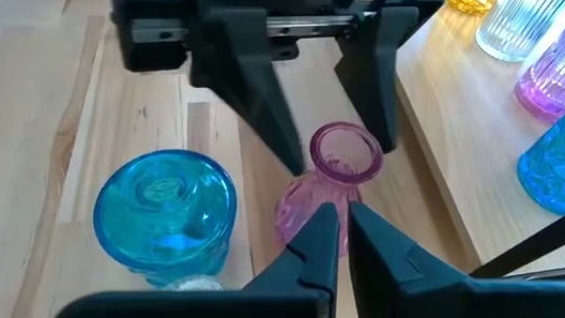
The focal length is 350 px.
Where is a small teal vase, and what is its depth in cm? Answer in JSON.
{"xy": [166, 201], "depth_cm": 16.8}
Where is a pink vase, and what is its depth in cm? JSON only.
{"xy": [347, 153], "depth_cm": 17.5}
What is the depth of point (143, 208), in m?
0.164
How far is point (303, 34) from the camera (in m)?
0.194
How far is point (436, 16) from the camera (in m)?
0.399
